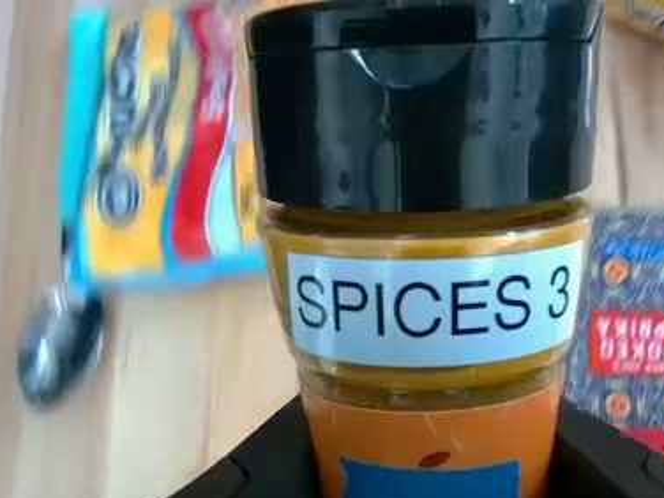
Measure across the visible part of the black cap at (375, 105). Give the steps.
Physical size: about 3.9 cm
Edge pixels: (253, 105), (594, 105)
Apparent size = 594 - 253 = 341 px
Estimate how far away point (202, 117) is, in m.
0.226
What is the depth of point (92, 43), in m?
0.269
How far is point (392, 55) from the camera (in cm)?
5.6
